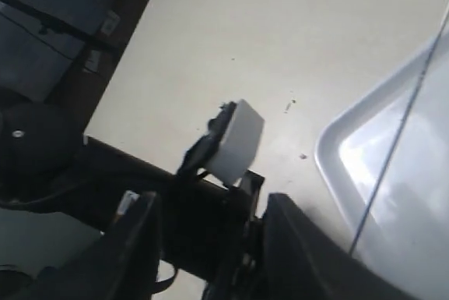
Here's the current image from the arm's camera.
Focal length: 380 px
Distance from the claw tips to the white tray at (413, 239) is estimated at 20.1 centimetres.
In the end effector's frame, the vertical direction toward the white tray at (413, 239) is down.
